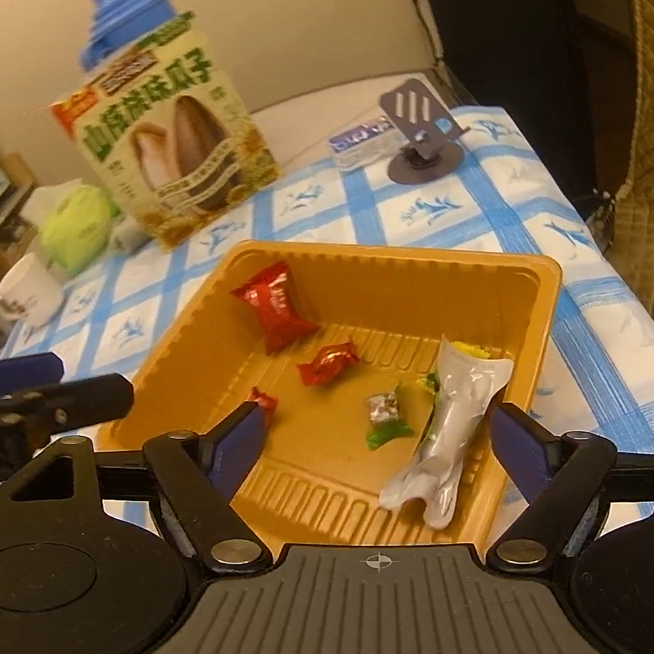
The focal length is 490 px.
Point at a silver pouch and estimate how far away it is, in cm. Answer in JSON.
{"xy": [455, 424], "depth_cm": 27.6}
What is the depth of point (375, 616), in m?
0.05
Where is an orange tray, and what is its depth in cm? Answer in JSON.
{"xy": [536, 313], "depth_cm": 26.2}
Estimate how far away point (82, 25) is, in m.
0.95
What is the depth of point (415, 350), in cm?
35.5
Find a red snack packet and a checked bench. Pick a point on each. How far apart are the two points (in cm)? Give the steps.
Red snack packet: at (272, 307), depth: about 37.7 cm
Checked bench: at (432, 209), depth: about 46.6 cm
Offset in the image plane: about 16.3 cm
Depth offset = 46.6 - 37.7 = 8.9 cm
Distance = sqrt(offset in the image plane^2 + depth offset^2) = sqrt(16.3^2 + 8.9^2) = 18.6 cm
